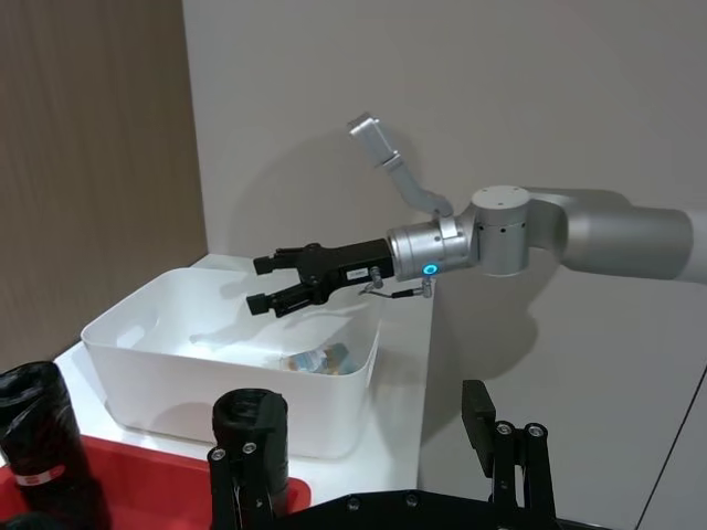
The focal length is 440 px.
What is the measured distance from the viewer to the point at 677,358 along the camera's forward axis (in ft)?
2.673

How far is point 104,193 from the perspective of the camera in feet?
2.106

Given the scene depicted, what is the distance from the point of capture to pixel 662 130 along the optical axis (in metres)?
0.681

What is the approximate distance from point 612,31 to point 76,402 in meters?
0.889

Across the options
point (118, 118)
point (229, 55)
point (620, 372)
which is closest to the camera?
point (118, 118)

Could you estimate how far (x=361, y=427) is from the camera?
48.4 cm

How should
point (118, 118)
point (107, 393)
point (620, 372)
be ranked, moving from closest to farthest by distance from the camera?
point (107, 393)
point (118, 118)
point (620, 372)

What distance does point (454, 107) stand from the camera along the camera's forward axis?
2.392 feet

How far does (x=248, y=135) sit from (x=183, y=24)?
21.7 centimetres

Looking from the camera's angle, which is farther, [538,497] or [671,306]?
[671,306]

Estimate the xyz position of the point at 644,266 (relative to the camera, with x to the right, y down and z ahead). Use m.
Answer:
(0.259, 0.007, 0.387)

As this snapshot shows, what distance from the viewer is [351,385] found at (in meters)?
0.390

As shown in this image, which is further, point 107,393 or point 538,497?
point 107,393

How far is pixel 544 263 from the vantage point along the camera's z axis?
0.803 m

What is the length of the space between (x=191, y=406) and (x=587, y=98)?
71.3 cm

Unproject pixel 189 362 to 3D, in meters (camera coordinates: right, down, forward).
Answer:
(-0.154, 0.096, 0.403)

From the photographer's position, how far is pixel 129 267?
2.339 ft

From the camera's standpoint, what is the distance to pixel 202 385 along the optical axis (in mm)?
413

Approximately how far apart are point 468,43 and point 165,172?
0.561 metres

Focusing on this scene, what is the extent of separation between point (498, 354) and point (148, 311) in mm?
665

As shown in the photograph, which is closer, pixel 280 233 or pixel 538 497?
pixel 538 497

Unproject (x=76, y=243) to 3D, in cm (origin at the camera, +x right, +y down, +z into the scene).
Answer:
(-38.9, -2.2, 60.3)

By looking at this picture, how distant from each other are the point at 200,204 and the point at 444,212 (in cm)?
62.2
